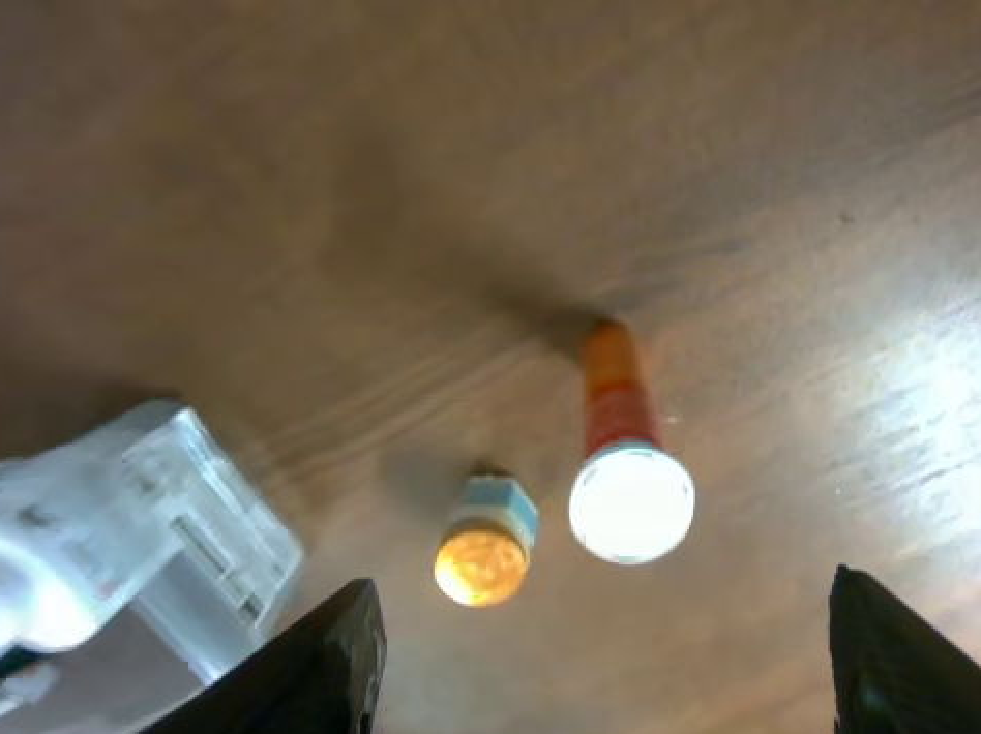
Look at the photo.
the container @ (236, 542) lateral offset from jaws	15.3cm to the left
range to the orange tube @ (626, 443) from gripper tips	9.6cm
measured fingertip distance to the small gold-topped jar @ (485, 542)	20.2cm
